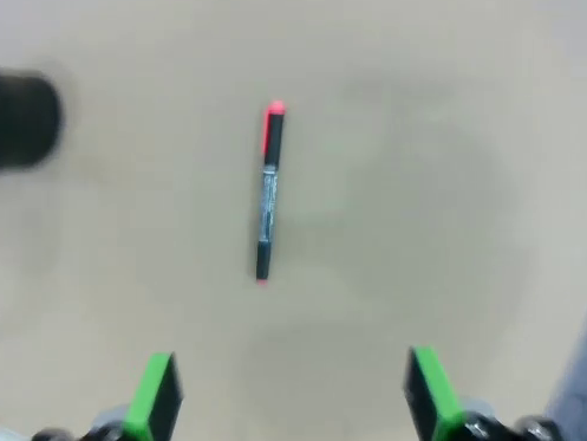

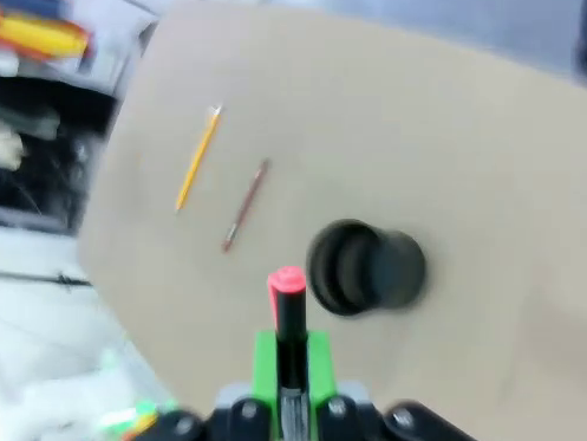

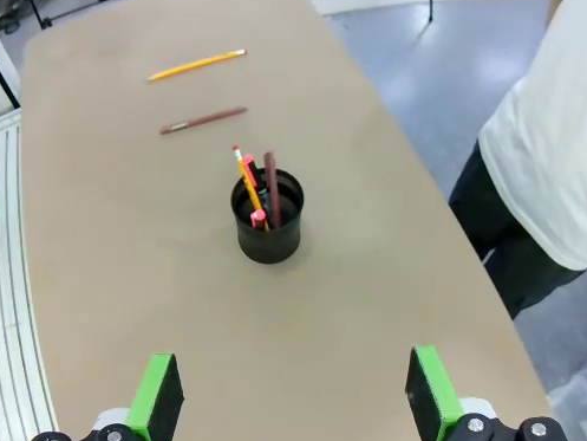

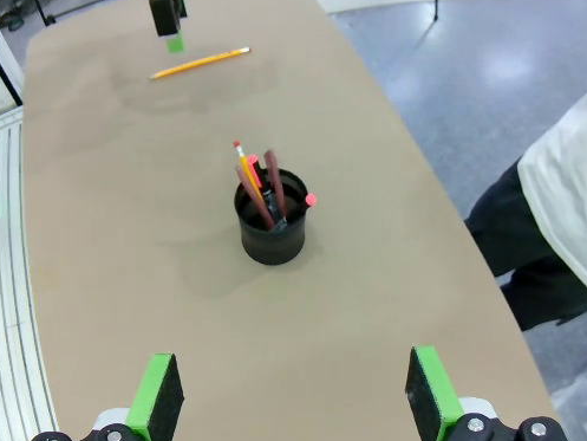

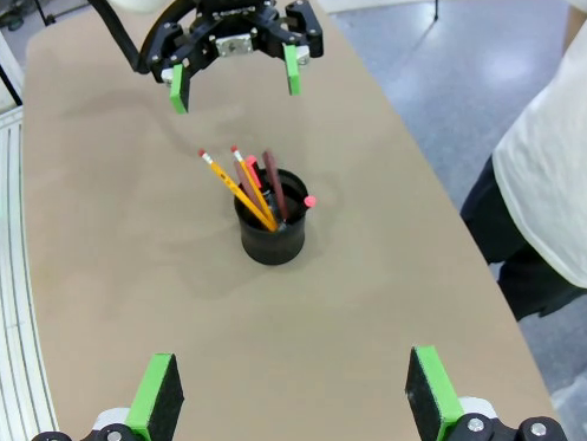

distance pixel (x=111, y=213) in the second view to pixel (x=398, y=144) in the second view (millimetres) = 582
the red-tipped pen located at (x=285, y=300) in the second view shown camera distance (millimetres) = 125
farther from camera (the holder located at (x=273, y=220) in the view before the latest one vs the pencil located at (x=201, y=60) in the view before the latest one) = pencil
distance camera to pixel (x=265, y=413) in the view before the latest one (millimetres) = 457
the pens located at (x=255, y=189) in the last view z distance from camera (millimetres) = 478
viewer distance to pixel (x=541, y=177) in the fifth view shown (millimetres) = 613
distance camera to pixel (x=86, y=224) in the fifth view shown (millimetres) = 561
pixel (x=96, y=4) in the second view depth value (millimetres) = 3231
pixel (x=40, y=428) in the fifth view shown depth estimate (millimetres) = 544
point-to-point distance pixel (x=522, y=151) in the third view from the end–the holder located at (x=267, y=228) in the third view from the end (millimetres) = 454
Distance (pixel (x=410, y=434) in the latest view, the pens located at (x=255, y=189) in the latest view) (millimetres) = 336
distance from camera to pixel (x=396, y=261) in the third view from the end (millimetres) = 553
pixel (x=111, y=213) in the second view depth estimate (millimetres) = 791
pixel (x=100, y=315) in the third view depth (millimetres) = 508
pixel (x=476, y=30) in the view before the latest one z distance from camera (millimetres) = 2223
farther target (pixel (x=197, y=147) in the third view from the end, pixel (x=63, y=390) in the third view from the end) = pixel (x=197, y=147) in the third view from the end
